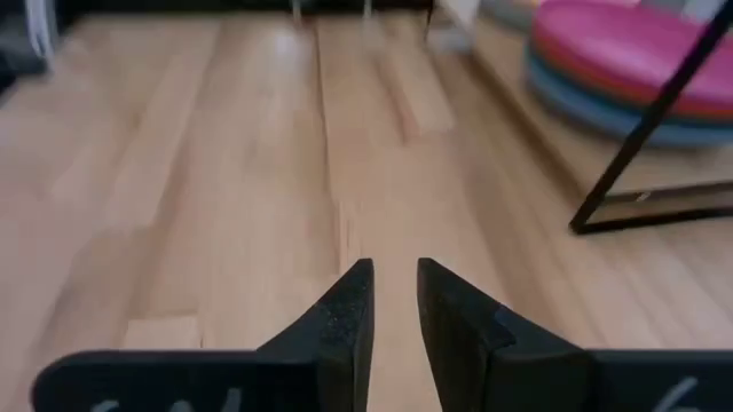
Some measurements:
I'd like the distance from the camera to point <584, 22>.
29.6 cm
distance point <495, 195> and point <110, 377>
30.8 cm
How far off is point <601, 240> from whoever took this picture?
28.3 cm
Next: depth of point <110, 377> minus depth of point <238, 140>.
-31.1 cm
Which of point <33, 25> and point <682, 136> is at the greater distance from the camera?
point <33, 25>
